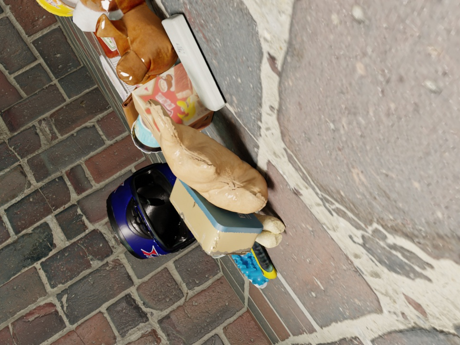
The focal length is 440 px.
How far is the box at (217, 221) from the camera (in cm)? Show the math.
Endpoints: (169, 198), (256, 239)
Physical size ~ 15.2 cm
Size in pixels = sqrt((256 - 169)**2 + (239 - 198)**2) = 96 px
Depth = focal length * physical size / size in pixels = 440 * 15.2 / 96 = 69.7 cm
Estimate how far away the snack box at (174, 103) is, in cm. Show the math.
Endpoints: (132, 129), (196, 90)
Physical size ~ 11.9 cm
Size in pixels = sqrt((196 - 132)**2 + (129 - 90)**2) = 75 px
Depth = focal length * physical size / size in pixels = 440 * 11.9 / 75 = 69.8 cm
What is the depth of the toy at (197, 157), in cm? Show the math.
Endpoints: (142, 111), (266, 203)
Physical size ~ 21.7 cm
Size in pixels = sqrt((266 - 142)**2 + (203 - 111)**2) = 154 px
Depth = focal length * physical size / size in pixels = 440 * 21.7 / 154 = 62.0 cm
